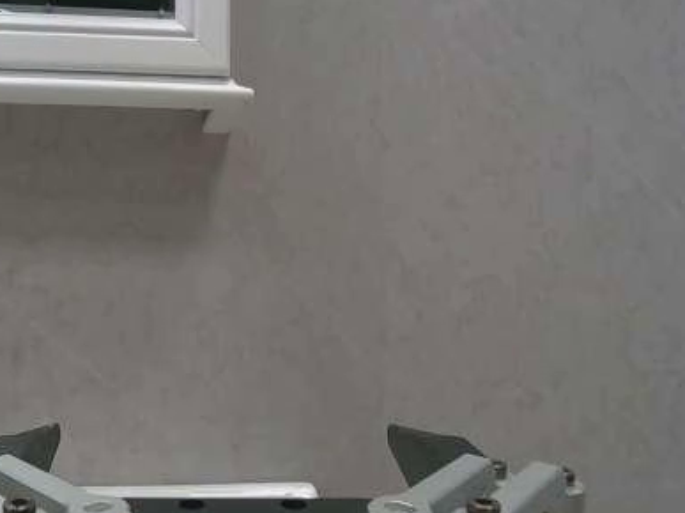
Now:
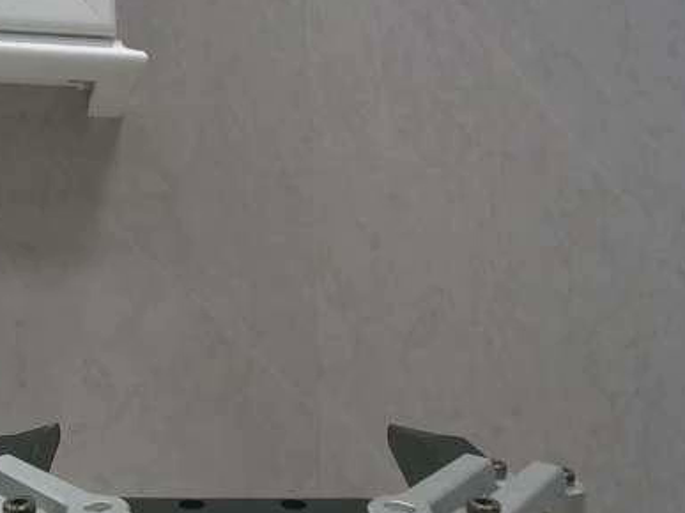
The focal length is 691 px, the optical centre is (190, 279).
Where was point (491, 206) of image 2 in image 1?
[538, 207]
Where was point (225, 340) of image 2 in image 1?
[308, 312]
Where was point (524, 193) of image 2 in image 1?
[569, 196]
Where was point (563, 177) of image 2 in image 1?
[606, 183]
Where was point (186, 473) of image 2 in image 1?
[274, 416]
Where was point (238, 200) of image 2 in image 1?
[321, 200]
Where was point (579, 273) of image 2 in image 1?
[618, 266]
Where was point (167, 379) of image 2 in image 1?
[260, 341]
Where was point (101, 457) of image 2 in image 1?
[208, 400]
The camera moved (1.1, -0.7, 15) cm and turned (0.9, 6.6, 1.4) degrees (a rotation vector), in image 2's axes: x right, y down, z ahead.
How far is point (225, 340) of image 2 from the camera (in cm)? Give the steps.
Match in image 1: (308, 312)
Lens distortion: small
With the camera's turn undone = (308, 312) rotated by (-0.9, -6.6, -1.4) degrees = (228, 321)
Parallax in y = 321 - 340 = -19 px
Pixels from centre = 321 - 279 = 42 px
Depth = (focal length * move down - pixels from centre * move ahead) / parallax = (691 * (-0.7) - 42 * 15) / (-19) = (-483.7 - 630) / (-19) = -1113.7 / (-19) = 58.6 cm
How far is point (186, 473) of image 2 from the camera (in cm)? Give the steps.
Match in image 1: (274, 416)
Lens distortion: small
With the camera's turn undone = (274, 416) rotated by (-0.9, -6.6, -1.4) degrees = (198, 425)
Parallax in y = 425 - 473 = -48 px
Pixels from centre = 425 - 279 = 146 px
Depth = (focal length * move down - pixels from centre * move ahead) / parallax = (691 * (-0.7) - 146 * 15) / (-48) = (-483.7 - 2190) / (-48) = -2673.7 / (-48) = 55.7 cm
